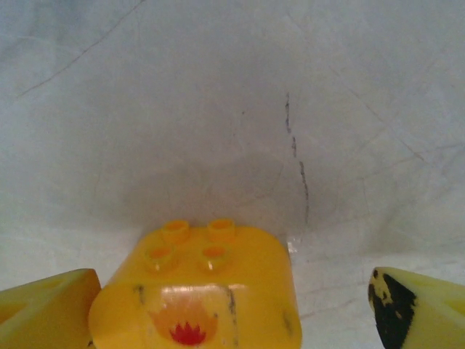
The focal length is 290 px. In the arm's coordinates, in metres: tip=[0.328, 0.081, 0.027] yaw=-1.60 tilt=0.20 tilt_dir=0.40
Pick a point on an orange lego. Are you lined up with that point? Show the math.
Orange lego: pixel (212, 286)
Spot straight below the gripper: (233, 283)
Error right in the image ≈ -0.004 m
Error up in the image ≈ 0.012 m
Image right, in the arm's axes = (cos(yaw), sin(yaw)) = (cos(-1.60), sin(-1.60)) = (-0.029, -1.000)
Image up, in the arm's axes = (-sin(yaw), cos(yaw)) = (1.000, -0.029)
Move = error right · image right + error up · image up = -0.004 · (-0.029, -1.000) + 0.012 · (1.000, -0.029) = (0.012, 0.004) m
New position = tip + move = (0.328, 0.081) + (0.012, 0.004) = (0.340, 0.085) m
Distance to move = √(0.012² + 0.004²) = 0.013 m
Lined up (within 0.02 m)? 0.013 < 0.02, so yes
